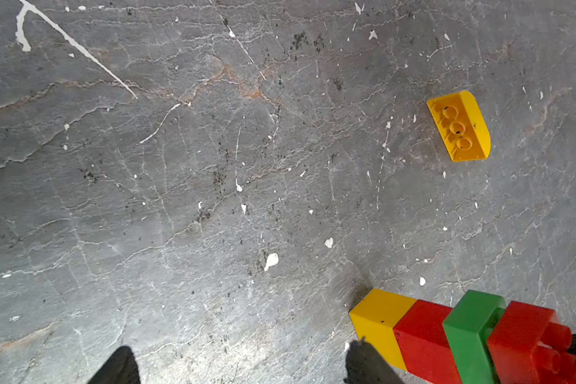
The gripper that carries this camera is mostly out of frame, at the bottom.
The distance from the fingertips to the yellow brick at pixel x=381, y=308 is 7 inches.
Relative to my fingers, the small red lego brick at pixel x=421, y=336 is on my right.
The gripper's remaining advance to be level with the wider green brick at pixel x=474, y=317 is 3 inches.
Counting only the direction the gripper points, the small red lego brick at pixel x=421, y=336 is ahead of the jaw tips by 3 inches.
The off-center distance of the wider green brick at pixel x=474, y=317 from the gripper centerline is 5 inches right.
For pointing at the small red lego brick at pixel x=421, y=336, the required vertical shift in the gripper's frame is down.
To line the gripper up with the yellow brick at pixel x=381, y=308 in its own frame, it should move 4 inches right and 4 inches down.
